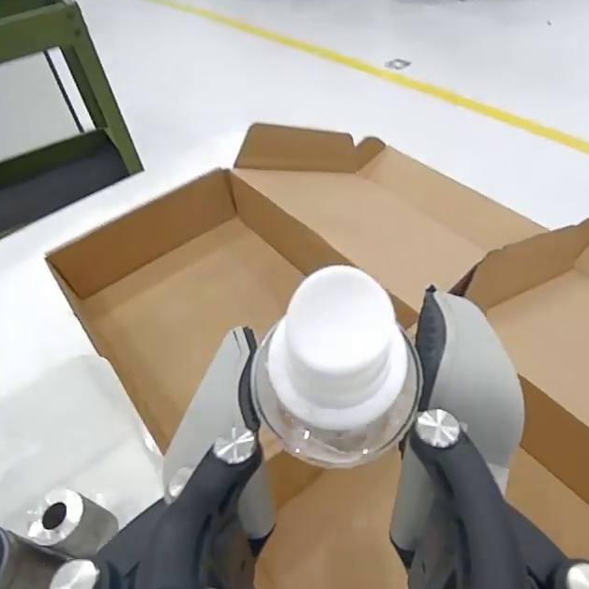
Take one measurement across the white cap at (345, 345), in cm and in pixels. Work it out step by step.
True size: about 3.2 cm
Opposite edges: (304, 423), (378, 284)
Size in the image = sqrt((378 - 304)^2 + (423 - 284)^2) = 157 px
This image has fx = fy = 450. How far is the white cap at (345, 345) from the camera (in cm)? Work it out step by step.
Distance = focal length * true size / size in the image = 450 * 3.2 / 157 = 9.2 cm
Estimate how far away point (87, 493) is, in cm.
35.3
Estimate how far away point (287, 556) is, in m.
0.311
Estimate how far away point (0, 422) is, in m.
0.295
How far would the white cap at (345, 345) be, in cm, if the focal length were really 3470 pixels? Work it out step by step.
Distance = focal length * true size / size in the image = 3470 * 3.2 / 157 = 70.7 cm
